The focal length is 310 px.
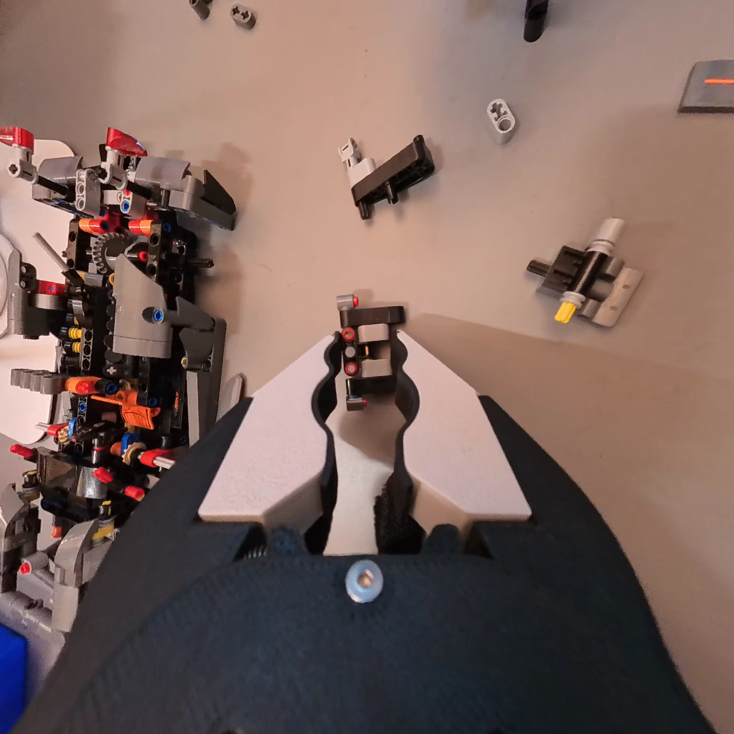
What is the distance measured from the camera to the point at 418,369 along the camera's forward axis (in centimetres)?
10.5

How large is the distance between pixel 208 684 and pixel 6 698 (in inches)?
15.11

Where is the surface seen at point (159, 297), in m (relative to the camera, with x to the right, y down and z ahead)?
(-0.098, -0.033, 0.146)

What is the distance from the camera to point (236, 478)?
0.228ft

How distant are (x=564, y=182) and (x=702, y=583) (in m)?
0.169

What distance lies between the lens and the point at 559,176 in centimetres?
13.1

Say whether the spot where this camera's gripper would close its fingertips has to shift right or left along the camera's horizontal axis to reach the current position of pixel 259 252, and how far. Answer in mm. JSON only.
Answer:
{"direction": "left", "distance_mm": 62}

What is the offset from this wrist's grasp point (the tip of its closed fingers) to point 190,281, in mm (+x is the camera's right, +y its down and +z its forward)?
(-107, -36, 34)

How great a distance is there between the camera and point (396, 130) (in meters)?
0.151

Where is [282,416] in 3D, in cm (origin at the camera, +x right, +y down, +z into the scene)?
(-2.4, 1.4, 8.7)

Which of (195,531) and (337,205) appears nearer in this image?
(195,531)

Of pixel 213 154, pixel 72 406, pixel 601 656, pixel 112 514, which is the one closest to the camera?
pixel 601 656

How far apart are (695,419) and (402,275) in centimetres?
13.2

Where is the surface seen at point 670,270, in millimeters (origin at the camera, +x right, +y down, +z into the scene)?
(118, -38, 120)

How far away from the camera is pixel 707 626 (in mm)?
119

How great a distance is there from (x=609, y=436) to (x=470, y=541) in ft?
0.337

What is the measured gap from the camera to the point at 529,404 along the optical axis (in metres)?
0.136

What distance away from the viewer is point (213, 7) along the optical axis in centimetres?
18.1

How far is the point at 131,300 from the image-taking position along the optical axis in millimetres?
144

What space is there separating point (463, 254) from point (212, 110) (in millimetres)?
174

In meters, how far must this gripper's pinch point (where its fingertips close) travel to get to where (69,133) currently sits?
0.271

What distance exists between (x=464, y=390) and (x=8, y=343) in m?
0.347

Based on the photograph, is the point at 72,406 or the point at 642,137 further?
the point at 72,406

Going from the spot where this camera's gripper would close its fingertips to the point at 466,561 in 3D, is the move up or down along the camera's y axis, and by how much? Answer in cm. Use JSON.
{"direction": "down", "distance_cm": 4.8}

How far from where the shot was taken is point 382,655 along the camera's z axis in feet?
0.137

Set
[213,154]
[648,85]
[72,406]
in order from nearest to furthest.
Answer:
[648,85] < [213,154] < [72,406]
